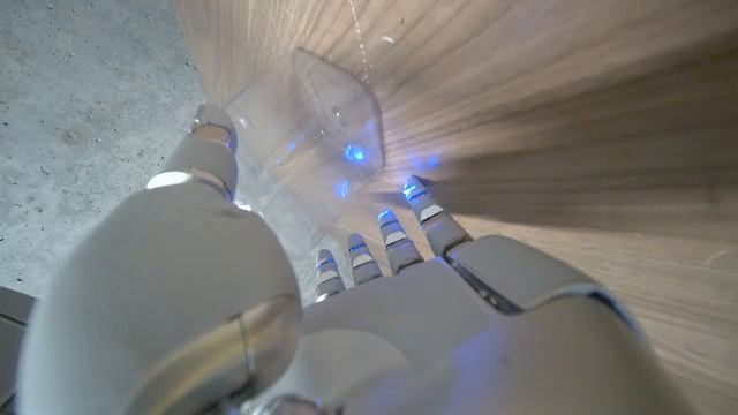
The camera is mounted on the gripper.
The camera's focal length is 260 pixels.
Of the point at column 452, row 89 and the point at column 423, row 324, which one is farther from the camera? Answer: the point at column 452, row 89
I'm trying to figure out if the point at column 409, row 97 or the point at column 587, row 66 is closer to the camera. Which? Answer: the point at column 587, row 66
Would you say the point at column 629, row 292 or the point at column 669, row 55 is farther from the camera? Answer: the point at column 629, row 292
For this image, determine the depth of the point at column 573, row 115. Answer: 9.0 cm
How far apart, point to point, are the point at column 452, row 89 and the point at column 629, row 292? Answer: 12.3 cm
